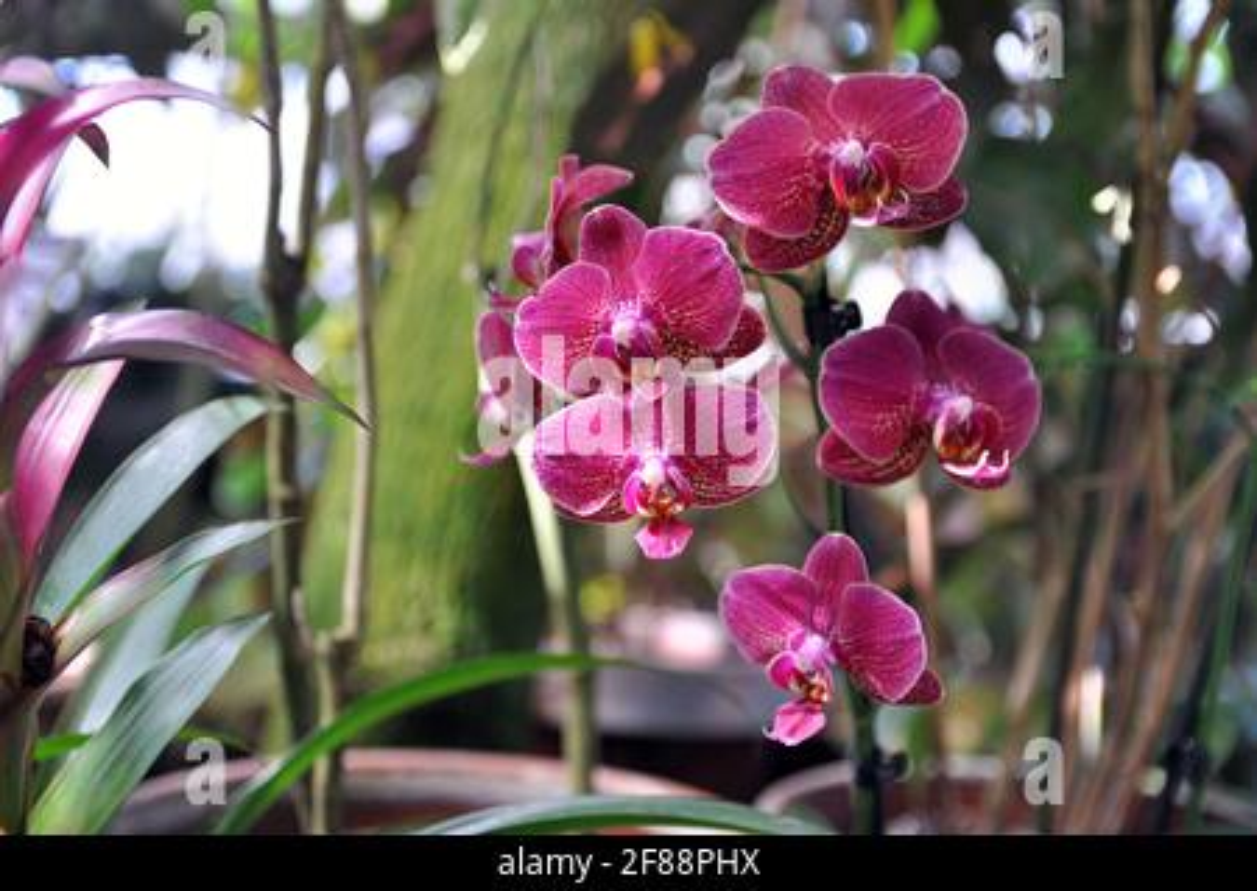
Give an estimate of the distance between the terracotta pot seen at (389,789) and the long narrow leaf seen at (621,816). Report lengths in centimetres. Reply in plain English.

roughly 28.6 centimetres

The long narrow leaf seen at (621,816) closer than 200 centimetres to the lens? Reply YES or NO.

YES

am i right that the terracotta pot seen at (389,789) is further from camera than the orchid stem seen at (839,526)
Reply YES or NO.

YES

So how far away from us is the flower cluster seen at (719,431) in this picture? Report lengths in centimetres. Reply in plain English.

Estimated at 69.9 centimetres.

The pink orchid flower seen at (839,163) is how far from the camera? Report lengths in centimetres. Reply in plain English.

It's roughly 70.0 centimetres from the lens.

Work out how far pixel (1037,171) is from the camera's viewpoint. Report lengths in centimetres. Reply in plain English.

Pixel (1037,171) sits about 112.9 centimetres away.

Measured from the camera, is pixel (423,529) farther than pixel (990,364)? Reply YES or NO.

YES

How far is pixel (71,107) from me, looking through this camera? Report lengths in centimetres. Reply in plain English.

Roughly 71.5 centimetres.

